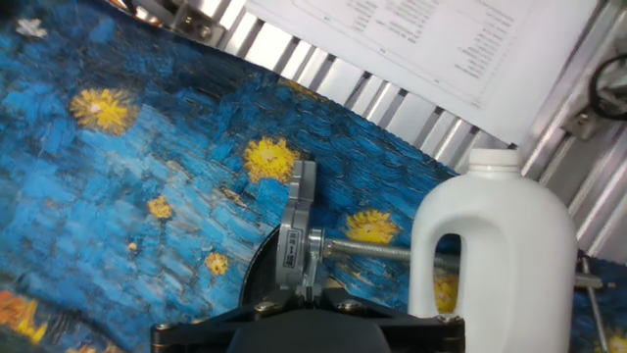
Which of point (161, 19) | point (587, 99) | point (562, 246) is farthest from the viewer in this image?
point (587, 99)

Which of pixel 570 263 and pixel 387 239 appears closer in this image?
pixel 570 263

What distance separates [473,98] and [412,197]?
0.372ft

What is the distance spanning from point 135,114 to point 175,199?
3.71 inches

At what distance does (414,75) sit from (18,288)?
1.494 ft

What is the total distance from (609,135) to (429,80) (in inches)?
7.28

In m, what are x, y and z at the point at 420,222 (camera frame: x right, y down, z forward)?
(0.086, 0.041, 0.365)

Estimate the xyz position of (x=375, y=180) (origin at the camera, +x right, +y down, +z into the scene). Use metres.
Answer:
(0.059, 0.008, 0.441)

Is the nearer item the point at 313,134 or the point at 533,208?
the point at 533,208

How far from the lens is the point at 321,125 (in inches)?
17.39

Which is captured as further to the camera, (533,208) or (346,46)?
(346,46)

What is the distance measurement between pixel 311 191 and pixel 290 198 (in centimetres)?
2.8

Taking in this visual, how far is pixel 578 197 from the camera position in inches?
17.25

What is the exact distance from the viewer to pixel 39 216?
1.478 ft

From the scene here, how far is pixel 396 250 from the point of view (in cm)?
42.0

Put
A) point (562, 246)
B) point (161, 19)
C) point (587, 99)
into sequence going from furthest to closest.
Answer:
point (587, 99) > point (161, 19) > point (562, 246)

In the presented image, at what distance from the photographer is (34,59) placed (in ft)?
1.469

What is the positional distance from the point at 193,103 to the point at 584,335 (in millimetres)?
447

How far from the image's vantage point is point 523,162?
439 millimetres

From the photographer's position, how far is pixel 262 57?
443mm

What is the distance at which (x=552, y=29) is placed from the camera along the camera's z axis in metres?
0.433

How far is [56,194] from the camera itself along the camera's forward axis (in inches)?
17.71

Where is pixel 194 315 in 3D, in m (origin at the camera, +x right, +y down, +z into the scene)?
(-0.123, 0.143, 0.447)
